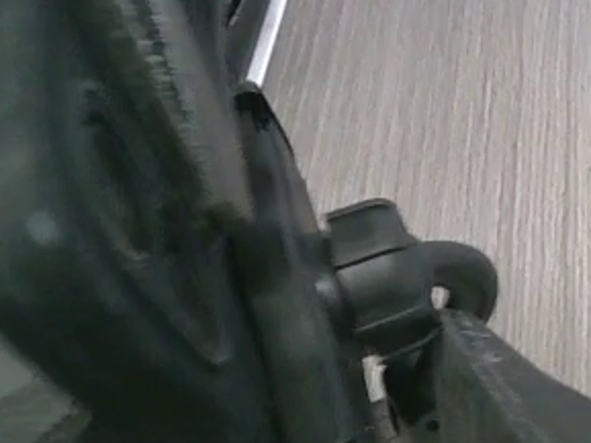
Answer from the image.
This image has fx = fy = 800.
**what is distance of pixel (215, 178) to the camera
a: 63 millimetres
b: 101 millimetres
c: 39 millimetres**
b

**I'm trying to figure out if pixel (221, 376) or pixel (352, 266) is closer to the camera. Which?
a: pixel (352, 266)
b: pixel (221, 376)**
b

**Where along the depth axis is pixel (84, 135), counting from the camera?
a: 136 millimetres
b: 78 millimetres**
b

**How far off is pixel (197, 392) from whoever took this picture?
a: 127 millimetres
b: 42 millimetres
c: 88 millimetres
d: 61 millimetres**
c

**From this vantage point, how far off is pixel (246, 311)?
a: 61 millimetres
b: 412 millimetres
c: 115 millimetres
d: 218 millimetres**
c

